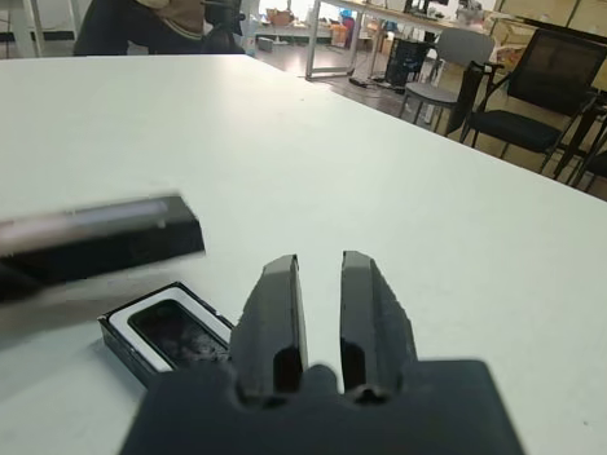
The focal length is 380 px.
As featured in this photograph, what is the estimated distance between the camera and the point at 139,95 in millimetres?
621

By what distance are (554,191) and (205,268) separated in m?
0.499

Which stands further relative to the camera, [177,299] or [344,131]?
[344,131]

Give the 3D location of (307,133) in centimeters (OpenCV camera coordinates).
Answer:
(0.7, -13.5, 58.6)

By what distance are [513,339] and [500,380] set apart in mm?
48

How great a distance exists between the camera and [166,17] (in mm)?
2780

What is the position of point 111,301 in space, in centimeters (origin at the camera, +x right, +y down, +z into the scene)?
(-12.5, 4.9, 25.4)

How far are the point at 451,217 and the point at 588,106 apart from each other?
283.5 cm

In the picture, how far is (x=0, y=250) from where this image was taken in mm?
209

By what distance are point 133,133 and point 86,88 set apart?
0.600ft

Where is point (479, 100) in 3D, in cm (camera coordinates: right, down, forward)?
(137.4, -98.7, 307.0)

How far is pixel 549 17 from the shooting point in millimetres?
3383

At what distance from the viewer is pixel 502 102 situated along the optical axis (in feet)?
10.061

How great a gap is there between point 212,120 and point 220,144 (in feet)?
0.278

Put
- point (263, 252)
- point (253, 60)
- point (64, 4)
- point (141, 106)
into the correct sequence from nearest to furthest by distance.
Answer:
1. point (263, 252)
2. point (141, 106)
3. point (253, 60)
4. point (64, 4)

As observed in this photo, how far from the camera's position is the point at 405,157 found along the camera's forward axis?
0.564 metres

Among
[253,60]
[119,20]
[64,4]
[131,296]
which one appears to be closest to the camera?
[131,296]

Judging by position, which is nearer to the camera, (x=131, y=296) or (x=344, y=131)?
(x=131, y=296)

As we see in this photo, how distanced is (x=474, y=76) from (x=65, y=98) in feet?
9.022

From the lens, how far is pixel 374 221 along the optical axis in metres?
0.391

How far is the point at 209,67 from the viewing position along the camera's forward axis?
2.714 ft

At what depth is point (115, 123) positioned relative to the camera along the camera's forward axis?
0.514 m

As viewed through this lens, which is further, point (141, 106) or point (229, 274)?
point (141, 106)
